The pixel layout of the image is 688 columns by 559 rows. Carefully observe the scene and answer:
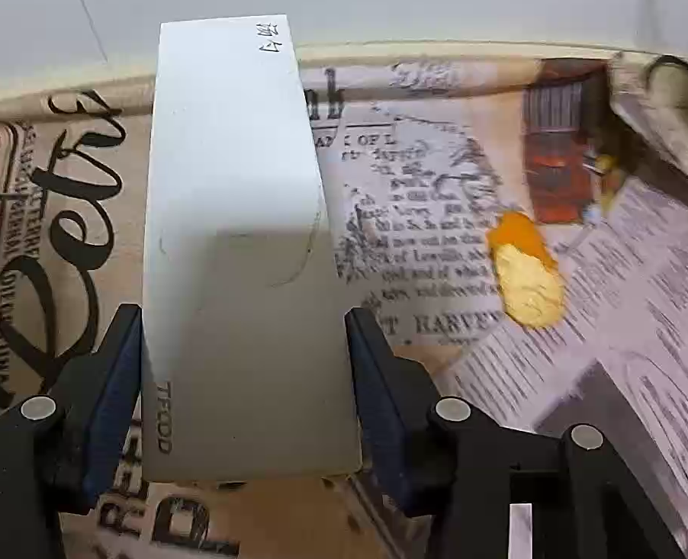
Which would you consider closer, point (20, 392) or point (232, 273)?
point (232, 273)

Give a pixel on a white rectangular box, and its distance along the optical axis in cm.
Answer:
(238, 248), 11.0 cm

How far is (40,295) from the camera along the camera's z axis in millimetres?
219

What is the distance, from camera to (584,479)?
0.219 ft

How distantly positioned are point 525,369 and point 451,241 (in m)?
0.076

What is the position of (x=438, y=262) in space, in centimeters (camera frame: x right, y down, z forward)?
(4.8, -0.7, 23.3)

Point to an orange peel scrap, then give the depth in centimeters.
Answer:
(524, 267), 23.2 centimeters

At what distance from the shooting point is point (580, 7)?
29.6 cm

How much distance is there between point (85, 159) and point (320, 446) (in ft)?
0.841

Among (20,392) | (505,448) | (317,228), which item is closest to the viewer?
(505,448)

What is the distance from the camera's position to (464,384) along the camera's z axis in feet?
0.675

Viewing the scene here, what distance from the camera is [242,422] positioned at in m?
0.097

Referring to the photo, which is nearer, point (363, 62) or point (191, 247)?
point (191, 247)

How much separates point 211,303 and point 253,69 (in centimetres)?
7.8

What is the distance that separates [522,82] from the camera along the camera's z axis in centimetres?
29.4

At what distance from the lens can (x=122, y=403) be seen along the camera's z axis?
87 millimetres

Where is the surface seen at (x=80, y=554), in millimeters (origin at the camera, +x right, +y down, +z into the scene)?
(-108, 133, 162)

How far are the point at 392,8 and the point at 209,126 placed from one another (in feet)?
0.807

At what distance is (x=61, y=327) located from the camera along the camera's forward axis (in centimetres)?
21.2
